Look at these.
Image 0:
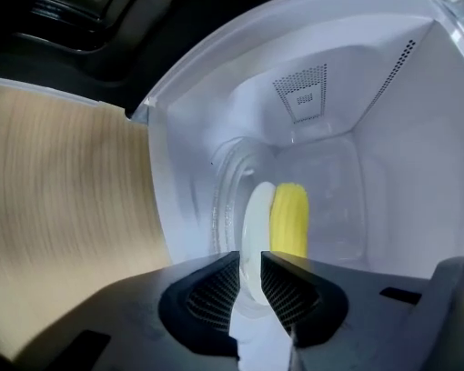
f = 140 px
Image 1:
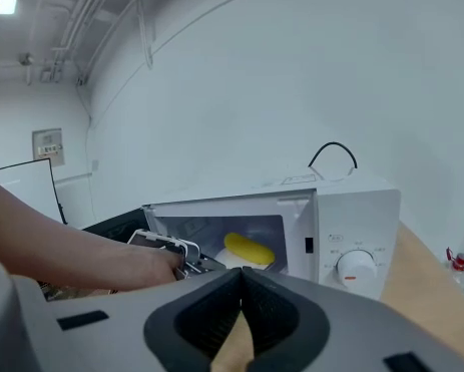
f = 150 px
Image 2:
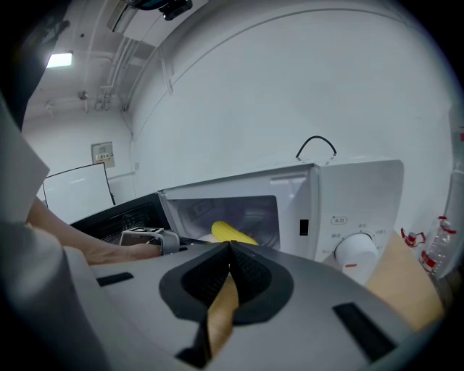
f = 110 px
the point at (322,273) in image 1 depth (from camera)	0.130 m.
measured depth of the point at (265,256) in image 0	0.091 m.
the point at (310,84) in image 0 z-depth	0.108 m.
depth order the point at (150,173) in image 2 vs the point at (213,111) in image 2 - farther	The point at (150,173) in image 2.
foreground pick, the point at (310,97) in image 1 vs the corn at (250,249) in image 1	The corn at (250,249) in image 1.
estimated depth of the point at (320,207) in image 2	0.072 m.
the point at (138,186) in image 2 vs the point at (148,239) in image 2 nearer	The point at (148,239) in image 2.
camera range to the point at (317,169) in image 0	0.237 m.
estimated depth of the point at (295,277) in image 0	0.060 m.
